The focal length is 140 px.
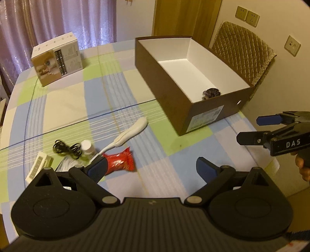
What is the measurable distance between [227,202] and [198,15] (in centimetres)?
100.8

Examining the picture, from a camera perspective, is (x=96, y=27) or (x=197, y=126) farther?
(x=96, y=27)

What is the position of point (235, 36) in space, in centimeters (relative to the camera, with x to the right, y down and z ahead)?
(51.6, -54.0, 67.0)

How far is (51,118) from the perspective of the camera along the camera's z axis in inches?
13.80

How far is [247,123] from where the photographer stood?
15.90 inches

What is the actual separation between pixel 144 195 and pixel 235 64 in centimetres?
89.4

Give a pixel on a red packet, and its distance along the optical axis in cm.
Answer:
(120, 161), 27.8 cm

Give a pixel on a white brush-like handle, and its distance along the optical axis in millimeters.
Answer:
[131,133], 340 millimeters

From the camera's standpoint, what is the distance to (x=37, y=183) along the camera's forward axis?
0.061 meters

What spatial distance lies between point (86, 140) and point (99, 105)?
150 millimetres

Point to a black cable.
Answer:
(65, 149)

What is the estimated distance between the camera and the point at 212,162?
0.320 m

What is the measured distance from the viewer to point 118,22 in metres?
1.130

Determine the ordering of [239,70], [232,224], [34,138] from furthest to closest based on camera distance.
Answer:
1. [239,70]
2. [34,138]
3. [232,224]

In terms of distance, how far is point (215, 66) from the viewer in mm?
456

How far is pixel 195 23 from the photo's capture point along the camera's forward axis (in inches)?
29.44

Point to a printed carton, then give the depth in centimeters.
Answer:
(56,58), 38.5 centimeters

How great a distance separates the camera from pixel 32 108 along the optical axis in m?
0.362

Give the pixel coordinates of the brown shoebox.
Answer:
(165,83)

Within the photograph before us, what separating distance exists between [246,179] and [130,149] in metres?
0.279

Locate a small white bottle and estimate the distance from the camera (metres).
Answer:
[88,148], 0.266 metres

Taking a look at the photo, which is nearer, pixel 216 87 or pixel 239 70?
pixel 216 87

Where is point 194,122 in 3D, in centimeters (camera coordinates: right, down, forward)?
(9.8, -0.2, 32.9)
